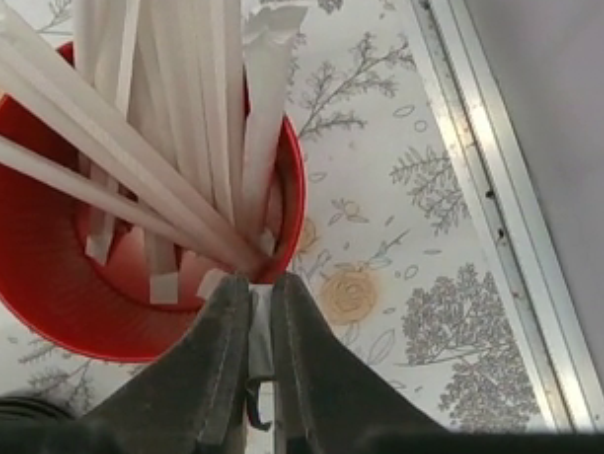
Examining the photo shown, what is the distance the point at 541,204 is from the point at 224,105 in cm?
23.4

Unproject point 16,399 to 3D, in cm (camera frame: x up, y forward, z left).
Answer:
(-8.1, 36.1, 13.4)

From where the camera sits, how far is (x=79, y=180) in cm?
26.3

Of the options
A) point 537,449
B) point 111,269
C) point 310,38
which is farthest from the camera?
point 310,38

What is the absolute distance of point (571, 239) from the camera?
403 millimetres

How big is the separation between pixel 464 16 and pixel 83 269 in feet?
0.793

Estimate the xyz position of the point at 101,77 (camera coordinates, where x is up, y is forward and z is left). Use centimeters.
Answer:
(4.6, 23.3, 6.1)

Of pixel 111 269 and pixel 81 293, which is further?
pixel 111 269

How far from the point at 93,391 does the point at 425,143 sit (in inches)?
8.24

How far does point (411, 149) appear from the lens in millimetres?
398

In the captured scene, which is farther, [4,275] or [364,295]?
[364,295]

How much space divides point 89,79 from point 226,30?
0.052m

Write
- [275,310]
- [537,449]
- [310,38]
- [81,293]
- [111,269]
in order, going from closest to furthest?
1. [537,449]
2. [275,310]
3. [81,293]
4. [111,269]
5. [310,38]

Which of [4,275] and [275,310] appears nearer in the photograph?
[275,310]

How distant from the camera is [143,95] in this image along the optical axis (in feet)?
0.778

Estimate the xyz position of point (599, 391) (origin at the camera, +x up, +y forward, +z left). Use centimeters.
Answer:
(-8.6, 41.7, -15.6)

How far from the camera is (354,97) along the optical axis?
1.300 feet

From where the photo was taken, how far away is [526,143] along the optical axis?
41.1 cm

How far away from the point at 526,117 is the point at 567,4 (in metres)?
0.088

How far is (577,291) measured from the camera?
0.414 metres

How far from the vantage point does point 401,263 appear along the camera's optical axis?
1.305ft

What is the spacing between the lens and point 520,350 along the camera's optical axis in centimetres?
40.9

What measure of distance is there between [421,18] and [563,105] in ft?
0.315
